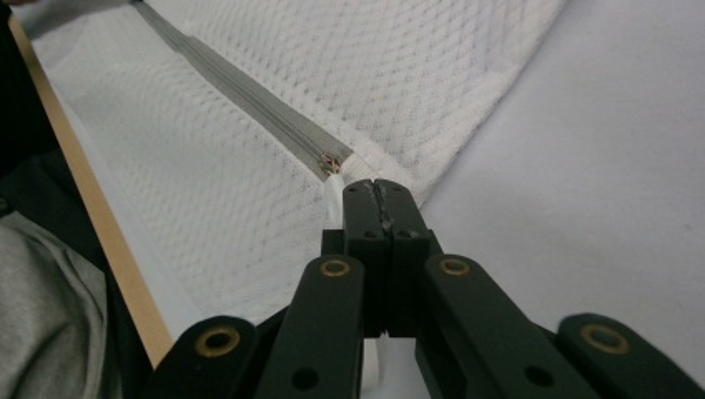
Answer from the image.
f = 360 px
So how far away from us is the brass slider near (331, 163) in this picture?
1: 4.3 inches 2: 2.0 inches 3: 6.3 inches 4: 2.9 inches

3: 6.3 inches

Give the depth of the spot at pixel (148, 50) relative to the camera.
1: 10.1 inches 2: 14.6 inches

1: 10.1 inches

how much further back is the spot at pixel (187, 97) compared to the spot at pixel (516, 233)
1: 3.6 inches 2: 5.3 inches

1: 3.6 inches

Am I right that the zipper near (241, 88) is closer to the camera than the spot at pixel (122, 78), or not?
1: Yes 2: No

1: Yes

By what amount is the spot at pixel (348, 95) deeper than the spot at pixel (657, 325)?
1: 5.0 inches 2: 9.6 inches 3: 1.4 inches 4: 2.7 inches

4: 2.7 inches

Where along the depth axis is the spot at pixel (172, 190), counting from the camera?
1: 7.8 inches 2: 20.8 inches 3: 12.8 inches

1: 7.8 inches

